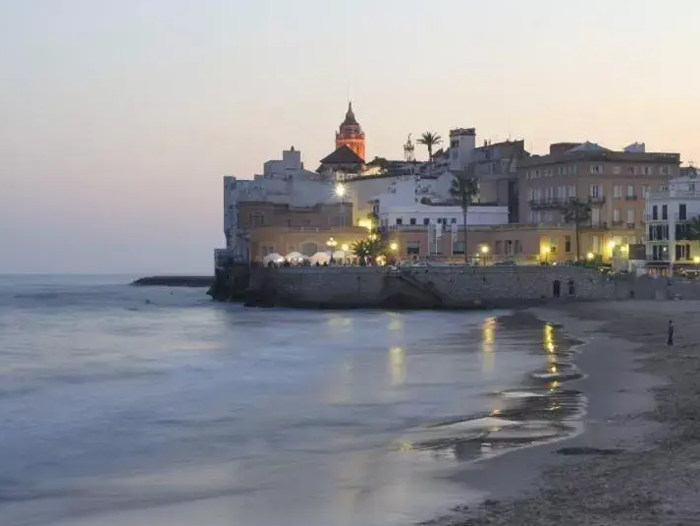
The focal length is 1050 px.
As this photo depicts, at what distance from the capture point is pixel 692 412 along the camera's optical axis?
76.8ft

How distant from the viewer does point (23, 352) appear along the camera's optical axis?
194ft

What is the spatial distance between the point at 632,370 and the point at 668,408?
10968 millimetres

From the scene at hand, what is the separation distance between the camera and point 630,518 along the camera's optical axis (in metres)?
13.6

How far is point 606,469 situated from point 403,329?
48.1m

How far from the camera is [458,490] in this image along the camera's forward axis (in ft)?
57.4

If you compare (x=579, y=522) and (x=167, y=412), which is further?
(x=167, y=412)

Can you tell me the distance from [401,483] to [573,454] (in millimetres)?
3498

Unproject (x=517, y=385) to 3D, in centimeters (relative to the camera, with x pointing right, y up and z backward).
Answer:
(549, -402, -3406)

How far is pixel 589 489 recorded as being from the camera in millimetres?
15958

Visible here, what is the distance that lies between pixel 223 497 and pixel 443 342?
120 feet

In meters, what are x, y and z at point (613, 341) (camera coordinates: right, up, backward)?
(12.35, -3.69, -48.66)

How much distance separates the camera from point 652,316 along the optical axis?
202 ft

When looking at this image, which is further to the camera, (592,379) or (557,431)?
(592,379)

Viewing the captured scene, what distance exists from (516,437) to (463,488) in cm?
557

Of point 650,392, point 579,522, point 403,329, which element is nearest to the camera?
point 579,522

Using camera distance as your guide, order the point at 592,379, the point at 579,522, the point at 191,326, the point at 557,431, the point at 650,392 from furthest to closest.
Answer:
1. the point at 191,326
2. the point at 592,379
3. the point at 650,392
4. the point at 557,431
5. the point at 579,522

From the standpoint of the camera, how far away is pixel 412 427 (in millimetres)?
26291

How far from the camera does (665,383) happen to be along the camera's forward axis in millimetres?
30240

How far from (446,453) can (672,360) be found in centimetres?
1819

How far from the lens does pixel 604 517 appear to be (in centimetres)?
1385

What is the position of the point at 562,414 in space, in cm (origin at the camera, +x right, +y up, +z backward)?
(535, -382, -2623)

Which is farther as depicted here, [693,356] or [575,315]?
[575,315]
